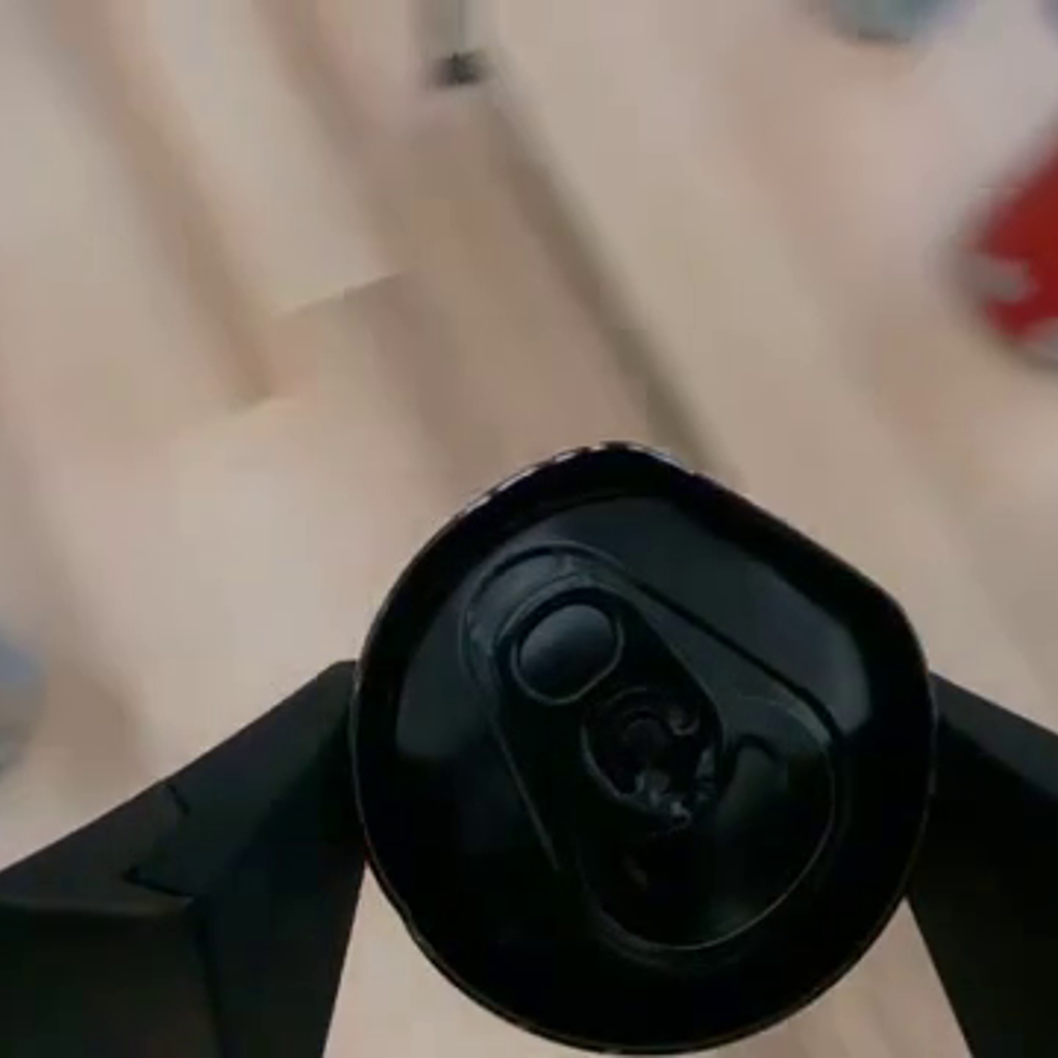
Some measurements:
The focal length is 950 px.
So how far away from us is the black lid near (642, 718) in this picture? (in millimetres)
Depth: 88 millimetres.

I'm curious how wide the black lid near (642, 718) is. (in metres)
I'd put it at 0.055 metres.

